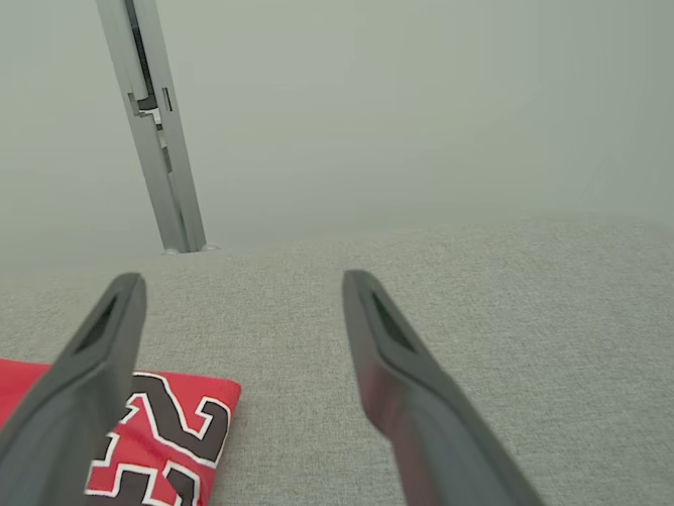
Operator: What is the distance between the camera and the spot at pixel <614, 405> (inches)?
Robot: 11.7 in
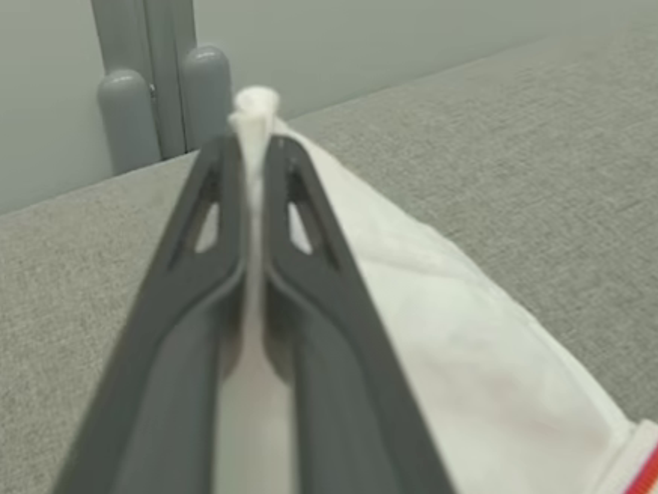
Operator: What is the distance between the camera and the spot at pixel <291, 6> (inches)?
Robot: 22.5 in
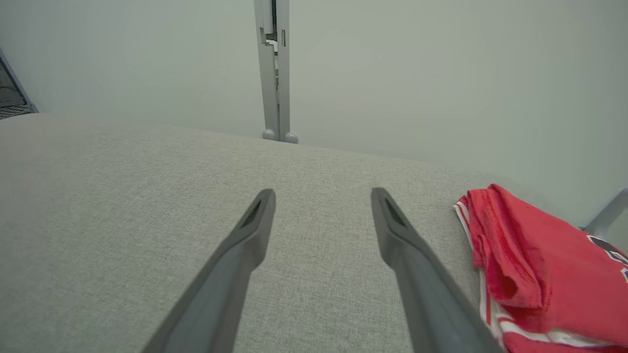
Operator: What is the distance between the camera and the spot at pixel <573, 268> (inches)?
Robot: 7.7 in
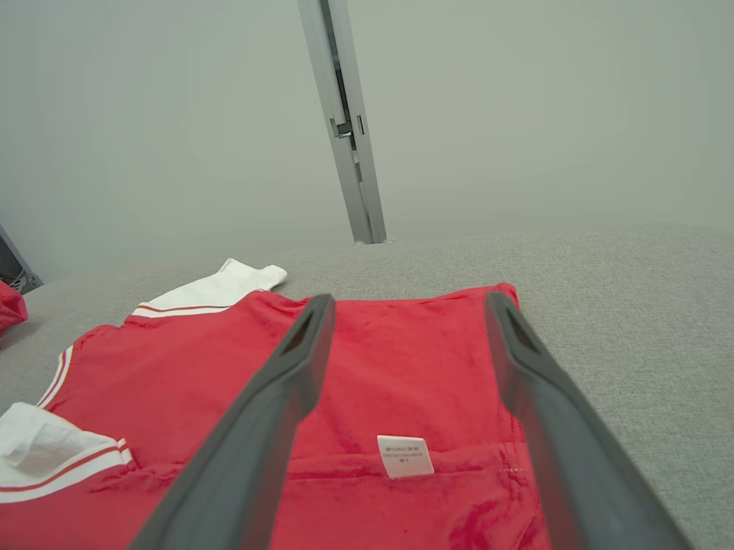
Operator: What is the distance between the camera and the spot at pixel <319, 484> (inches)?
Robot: 8.8 in
